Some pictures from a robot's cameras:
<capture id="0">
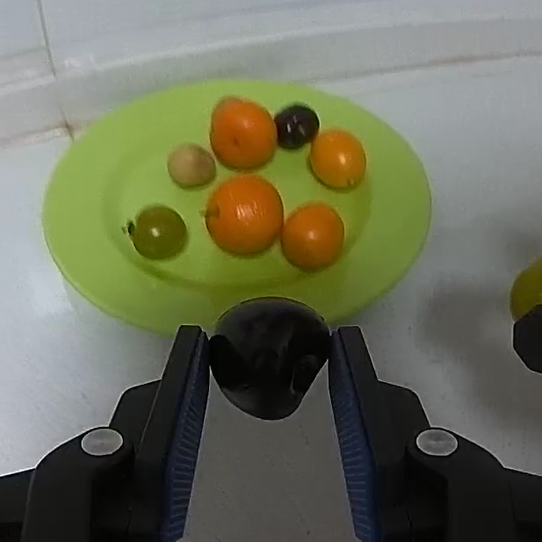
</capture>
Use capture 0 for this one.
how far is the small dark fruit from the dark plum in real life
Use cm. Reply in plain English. The distance separating the dark plum and the small dark fruit is roughly 23.6 centimeters.
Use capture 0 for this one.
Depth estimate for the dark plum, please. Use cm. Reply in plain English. The dark plum appears at a camera distance of 11.1 centimeters.
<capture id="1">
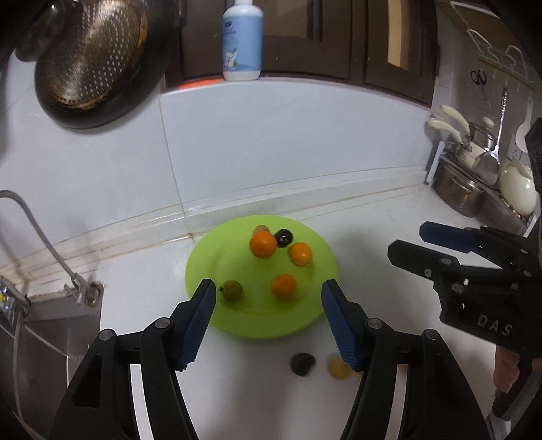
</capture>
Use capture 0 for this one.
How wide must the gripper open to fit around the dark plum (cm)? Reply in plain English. A gripper closing on the dark plum needs an opening of about 2.5 centimeters.
